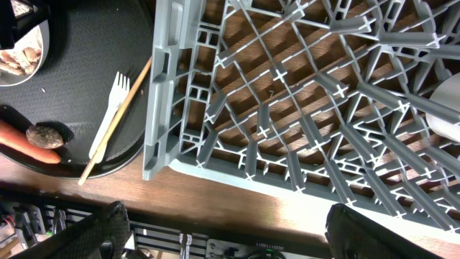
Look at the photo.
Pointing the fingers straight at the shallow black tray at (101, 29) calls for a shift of 16.4 cm to the left and 6.4 cm up.
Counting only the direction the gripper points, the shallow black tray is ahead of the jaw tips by 25.0 cm.
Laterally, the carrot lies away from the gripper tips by 32.9 cm to the left.
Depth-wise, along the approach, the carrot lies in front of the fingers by 24.0 cm.
